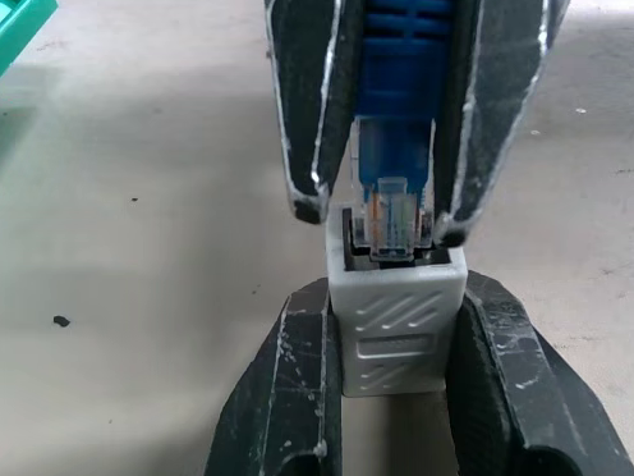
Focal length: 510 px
<question>Tell me how far into the scene the white coupler at <395, 330> sits, measured from the camera.
A) 39mm
B) 80mm</question>
<answer>B) 80mm</answer>
<question>Which has more distance from the camera: the spot at <105, 59> or the spot at <150, 229>?
A) the spot at <150, 229>
B) the spot at <105, 59></question>
<answer>B) the spot at <105, 59></answer>
<question>Judging by depth only, is the spot at <580, 266> nearer to the viewer than the spot at <458, 344>?
A) No
B) Yes</question>
<answer>A) No</answer>
<question>Say the depth of the spot at <30, 321>.
A) 52mm
B) 105mm</question>
<answer>B) 105mm</answer>
<question>From the camera's point of view, is the spot at <185, 421> or the spot at <533, 338> farther away?
A) the spot at <533, 338>
B) the spot at <185, 421></question>
<answer>B) the spot at <185, 421></answer>
<question>Give an estimate of the distance between the white coupler at <395, 330> and the spot at <185, 421>.
A) 67mm
B) 41mm
C) 183mm
D) 111mm</question>
<answer>B) 41mm</answer>
